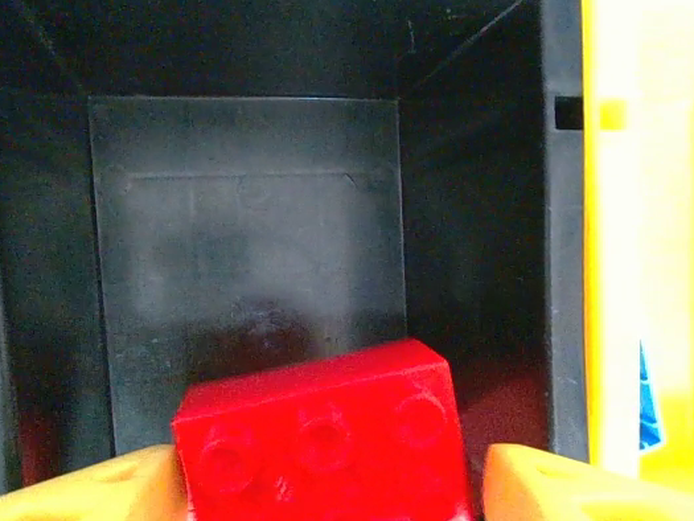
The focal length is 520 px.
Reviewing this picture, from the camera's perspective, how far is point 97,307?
148mm

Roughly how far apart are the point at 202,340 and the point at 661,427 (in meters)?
0.18

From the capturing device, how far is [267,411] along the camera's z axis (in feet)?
0.29

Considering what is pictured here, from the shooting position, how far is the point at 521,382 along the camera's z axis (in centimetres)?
11.8

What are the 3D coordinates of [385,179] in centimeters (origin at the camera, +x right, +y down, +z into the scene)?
(1.3, -2.7, 17.7)

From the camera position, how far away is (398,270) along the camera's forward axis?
0.588 ft

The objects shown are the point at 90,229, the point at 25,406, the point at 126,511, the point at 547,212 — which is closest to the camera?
the point at 126,511

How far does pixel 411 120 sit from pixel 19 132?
0.11 metres

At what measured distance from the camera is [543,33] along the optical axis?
4.20 inches

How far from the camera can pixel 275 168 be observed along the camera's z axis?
0.17m

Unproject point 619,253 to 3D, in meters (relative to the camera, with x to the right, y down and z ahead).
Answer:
(0.056, -0.001, 0.110)

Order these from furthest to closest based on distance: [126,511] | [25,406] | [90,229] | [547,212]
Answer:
[90,229]
[547,212]
[25,406]
[126,511]

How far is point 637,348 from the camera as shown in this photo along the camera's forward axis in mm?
111

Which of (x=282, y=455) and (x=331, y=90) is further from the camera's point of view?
(x=331, y=90)

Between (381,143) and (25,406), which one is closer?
(25,406)

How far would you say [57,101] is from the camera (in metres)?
0.12

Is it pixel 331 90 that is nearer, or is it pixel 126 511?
pixel 126 511

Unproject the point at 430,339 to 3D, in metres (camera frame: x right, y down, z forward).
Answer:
(0.026, 0.025, 0.162)

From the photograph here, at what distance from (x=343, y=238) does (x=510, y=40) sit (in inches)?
3.16

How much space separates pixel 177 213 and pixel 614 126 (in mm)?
119

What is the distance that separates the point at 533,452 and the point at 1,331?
0.293ft

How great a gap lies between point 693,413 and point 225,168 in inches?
8.12

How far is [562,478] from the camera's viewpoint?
0.250 ft
